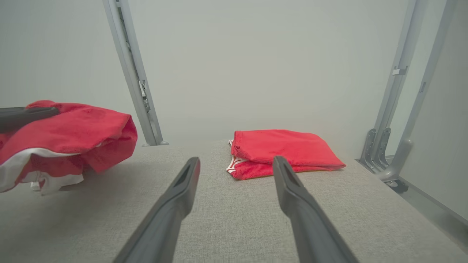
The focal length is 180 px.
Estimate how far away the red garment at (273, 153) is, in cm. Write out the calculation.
True size ≈ 19.9 cm
Opposite edges: (232, 155), (332, 152)
Size in pixels = √((332 − 232)² + (155 − 152)²) = 100 px
Distance from the camera = focal length × true size / size in pixels = 180 × 19.9 / 100 = 35.8 cm
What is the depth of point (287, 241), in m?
0.211
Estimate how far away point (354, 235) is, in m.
0.215
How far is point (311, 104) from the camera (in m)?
0.744
